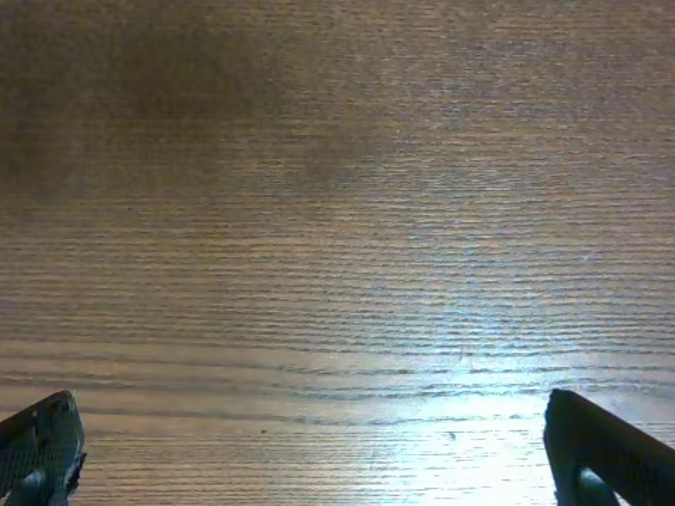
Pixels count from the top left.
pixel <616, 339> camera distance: 17.5 cm
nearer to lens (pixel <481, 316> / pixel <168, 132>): pixel <168, 132>
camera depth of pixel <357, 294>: 16.2 cm
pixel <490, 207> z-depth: 16.0 cm
